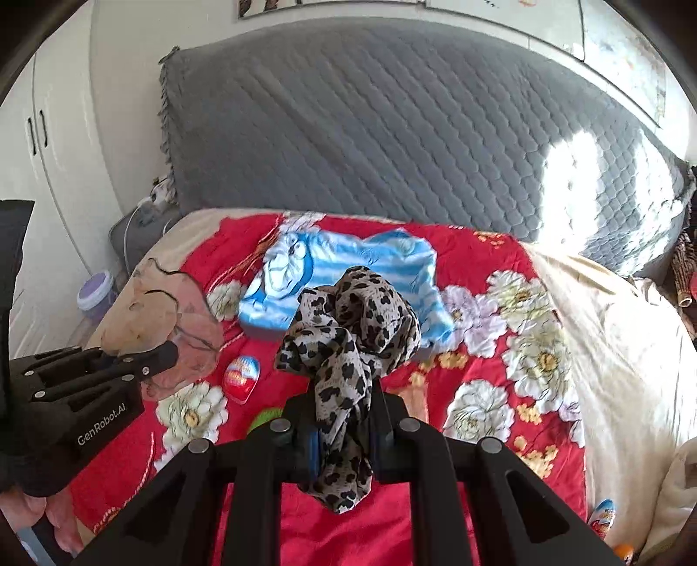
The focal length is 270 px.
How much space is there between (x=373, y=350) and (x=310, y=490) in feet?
0.20

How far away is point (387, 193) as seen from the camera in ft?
2.17

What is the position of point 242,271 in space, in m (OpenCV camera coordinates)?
(-0.203, -0.068, 0.511)

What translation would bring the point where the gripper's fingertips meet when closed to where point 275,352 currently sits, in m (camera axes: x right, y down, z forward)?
(-0.105, 0.034, 0.263)

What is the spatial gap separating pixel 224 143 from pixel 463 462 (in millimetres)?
812

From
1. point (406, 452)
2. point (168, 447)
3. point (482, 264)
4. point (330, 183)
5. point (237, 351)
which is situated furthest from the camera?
point (330, 183)

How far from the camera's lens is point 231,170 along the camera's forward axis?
649mm

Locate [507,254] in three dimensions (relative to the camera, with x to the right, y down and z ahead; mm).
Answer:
(358, -113, 507)

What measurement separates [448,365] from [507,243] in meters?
0.38

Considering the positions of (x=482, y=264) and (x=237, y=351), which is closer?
(x=237, y=351)

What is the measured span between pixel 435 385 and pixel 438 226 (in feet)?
1.35

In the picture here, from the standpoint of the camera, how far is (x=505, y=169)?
1.661 ft

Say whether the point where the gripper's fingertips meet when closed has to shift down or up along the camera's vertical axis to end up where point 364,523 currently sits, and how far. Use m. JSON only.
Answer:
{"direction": "down", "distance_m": 0.201}

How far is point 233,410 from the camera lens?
328 mm

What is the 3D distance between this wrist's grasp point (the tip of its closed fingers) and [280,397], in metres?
0.25

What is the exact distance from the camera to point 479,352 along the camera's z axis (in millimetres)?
362

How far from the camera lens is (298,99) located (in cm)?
54.4

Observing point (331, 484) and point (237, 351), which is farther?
point (237, 351)

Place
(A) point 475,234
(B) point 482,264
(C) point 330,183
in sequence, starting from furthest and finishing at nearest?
(C) point 330,183 → (A) point 475,234 → (B) point 482,264

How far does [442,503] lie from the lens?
1.74 inches

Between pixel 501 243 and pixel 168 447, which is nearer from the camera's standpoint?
pixel 168 447

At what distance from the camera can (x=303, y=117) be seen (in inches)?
22.77

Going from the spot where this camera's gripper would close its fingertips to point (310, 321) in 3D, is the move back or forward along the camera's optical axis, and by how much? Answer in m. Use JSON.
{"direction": "back", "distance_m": 0.021}

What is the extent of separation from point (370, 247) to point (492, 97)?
474mm

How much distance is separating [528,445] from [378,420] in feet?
1.05

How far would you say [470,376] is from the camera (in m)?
0.34

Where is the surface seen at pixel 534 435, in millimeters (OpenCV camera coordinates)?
(253, 172, 261)
